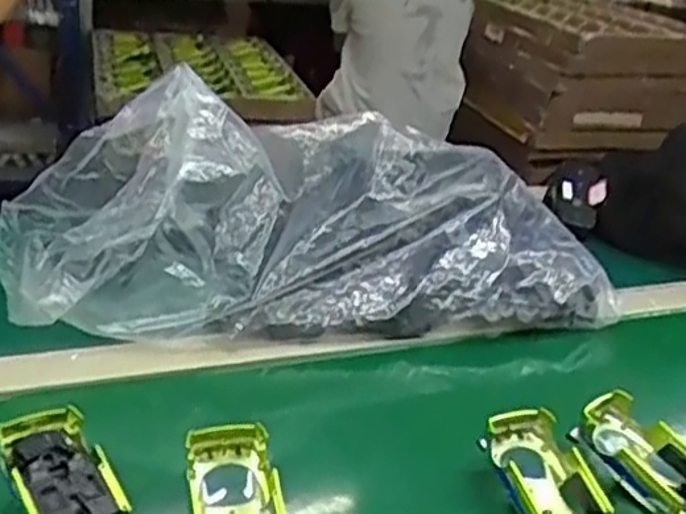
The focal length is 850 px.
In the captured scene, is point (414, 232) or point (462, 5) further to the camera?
point (462, 5)

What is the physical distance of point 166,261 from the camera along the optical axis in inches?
26.71

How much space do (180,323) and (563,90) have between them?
1932mm

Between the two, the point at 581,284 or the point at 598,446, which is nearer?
the point at 598,446

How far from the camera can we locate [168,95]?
0.75 metres

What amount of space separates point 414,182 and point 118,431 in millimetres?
354

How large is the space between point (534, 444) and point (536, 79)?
201.5 cm

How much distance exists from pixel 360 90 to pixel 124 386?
154.9 centimetres

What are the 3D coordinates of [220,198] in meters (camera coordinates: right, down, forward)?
(-0.101, -0.049, 0.708)

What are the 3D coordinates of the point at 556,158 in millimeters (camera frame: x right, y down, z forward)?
(624, -288, 2458)

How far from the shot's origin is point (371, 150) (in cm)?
82.1

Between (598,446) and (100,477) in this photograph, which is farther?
(598,446)

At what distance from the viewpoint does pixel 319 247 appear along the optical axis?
0.75 meters

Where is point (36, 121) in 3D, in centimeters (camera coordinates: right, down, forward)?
(-87.4, -38.6, 244.6)

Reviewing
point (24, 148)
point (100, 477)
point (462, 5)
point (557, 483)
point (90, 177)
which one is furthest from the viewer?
point (24, 148)

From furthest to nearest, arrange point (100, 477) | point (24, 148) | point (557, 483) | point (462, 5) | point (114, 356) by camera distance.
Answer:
point (24, 148), point (462, 5), point (114, 356), point (557, 483), point (100, 477)

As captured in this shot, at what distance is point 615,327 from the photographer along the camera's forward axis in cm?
82.7

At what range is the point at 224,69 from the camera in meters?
2.09

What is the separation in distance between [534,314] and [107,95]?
4.008 feet

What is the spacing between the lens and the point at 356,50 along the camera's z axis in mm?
2120

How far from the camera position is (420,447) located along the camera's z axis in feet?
3.09

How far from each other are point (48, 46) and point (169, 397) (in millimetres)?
2025

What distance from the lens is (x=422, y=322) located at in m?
0.76
